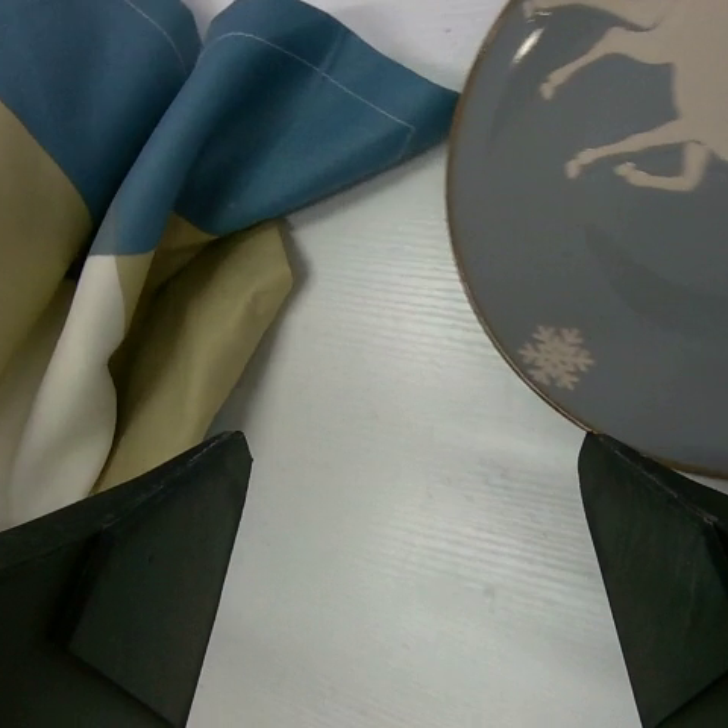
Would the gripper be moving away from the placemat seen at (114, 229) if it shifted to the right? Reply YES or NO. -> YES.
From the viewpoint of the camera, is the placemat seen at (114, 229) to the right or left of the plate seen at (690, 273)? -> Left.
Can you tell me whether moving the gripper 5.1 cm forward would leave its fingertips short of the placemat seen at (114, 229)? Reply YES or NO. -> YES.
